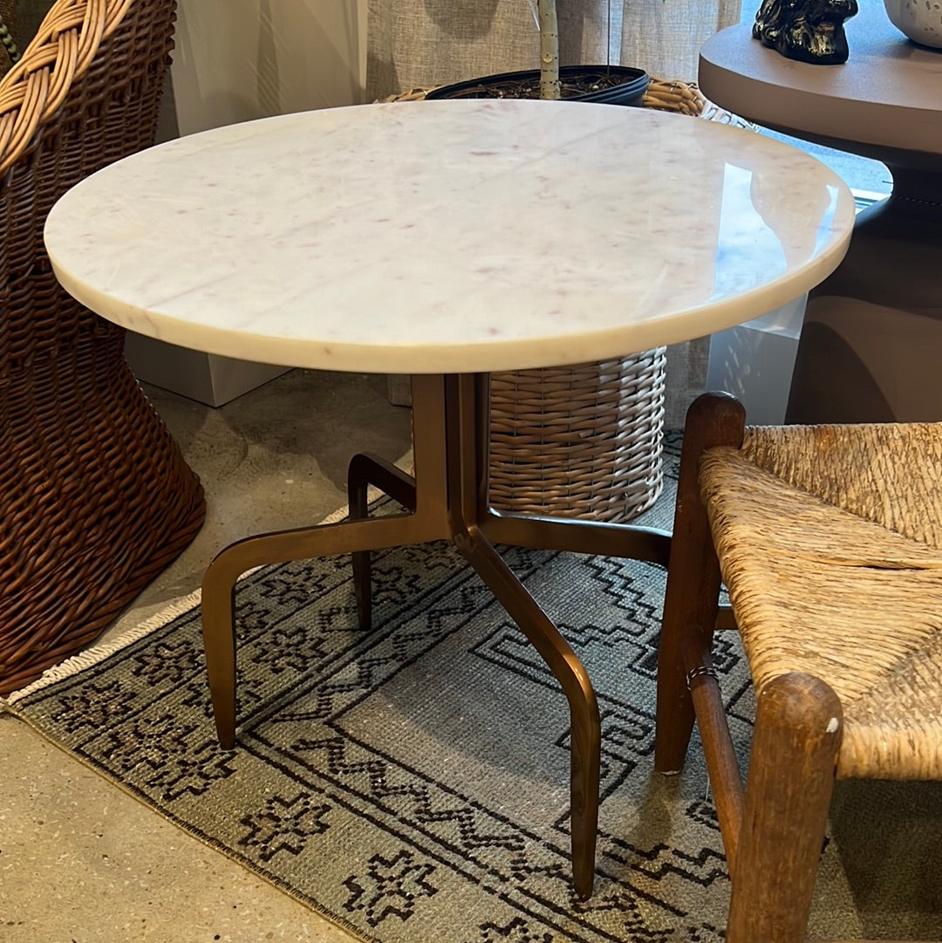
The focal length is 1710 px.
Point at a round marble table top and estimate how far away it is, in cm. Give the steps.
Location: (447, 236)
Edge pixels: (51, 248), (849, 220)
Span in pixels = sqrt((849 - 51)^2 + (248 - 220)^2) = 798 px
True span ≈ 61.6 cm
Distance = focal length * true span / span in pixels = 1710 * 61.6 / 798 = 132.0 cm
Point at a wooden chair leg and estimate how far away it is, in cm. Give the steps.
Location: (691, 577)
Edge pixels: (665, 772), (713, 393)
Span in pixels = sqrt((713 - 665)^2 + (772 - 393)^2) = 382 px
True span ≈ 33.4 cm
Distance = focal length * true span / span in pixels = 1710 * 33.4 / 382 = 149.5 cm
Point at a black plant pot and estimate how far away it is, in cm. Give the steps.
Location: (570, 82)
Edge pixels: (427, 95), (650, 80)
Span in pixels = sqrt((650 - 427)^2 + (95 - 80)^2) = 224 px
True span ≈ 25.2 cm
Distance = focal length * true span / span in pixels = 1710 * 25.2 / 224 = 192.4 cm
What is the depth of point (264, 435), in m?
2.26
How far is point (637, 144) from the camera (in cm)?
150.2
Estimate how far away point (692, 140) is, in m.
1.51
